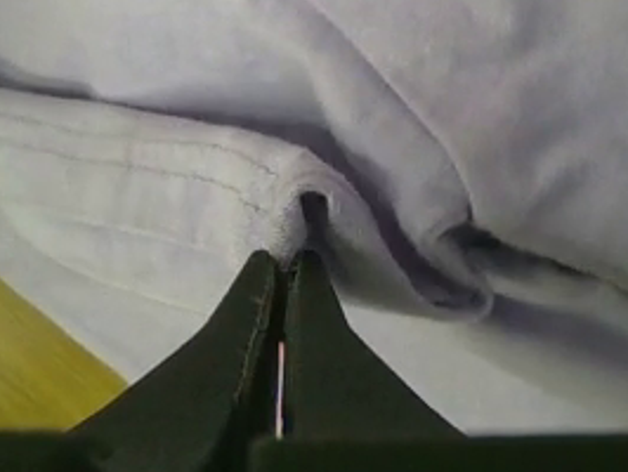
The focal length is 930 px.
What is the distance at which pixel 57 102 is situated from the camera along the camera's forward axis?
0.23 m

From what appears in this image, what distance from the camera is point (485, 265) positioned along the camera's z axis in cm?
15.9

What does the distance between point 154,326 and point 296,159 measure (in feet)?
0.38

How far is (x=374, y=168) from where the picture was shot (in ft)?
0.53

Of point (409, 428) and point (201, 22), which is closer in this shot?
point (409, 428)

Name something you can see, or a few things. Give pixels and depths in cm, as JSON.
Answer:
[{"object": "bunched cloth", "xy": [341, 197], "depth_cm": 15.6}]

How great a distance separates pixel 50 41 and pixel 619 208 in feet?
0.49

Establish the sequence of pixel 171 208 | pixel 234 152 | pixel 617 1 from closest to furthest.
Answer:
pixel 617 1 → pixel 234 152 → pixel 171 208

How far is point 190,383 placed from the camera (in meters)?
0.09

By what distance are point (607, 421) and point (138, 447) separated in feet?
0.36

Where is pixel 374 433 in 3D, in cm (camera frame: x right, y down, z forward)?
(0.5, 1.6, 7.9)

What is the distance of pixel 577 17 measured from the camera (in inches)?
5.24

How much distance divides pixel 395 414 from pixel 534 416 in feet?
0.32

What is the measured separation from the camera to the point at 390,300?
16.2 cm

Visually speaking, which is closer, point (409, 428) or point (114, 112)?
point (409, 428)

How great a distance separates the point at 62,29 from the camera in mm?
223

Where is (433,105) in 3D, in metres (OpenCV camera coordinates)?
(0.020, -0.022, 0.153)

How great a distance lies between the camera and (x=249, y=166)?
0.18 metres
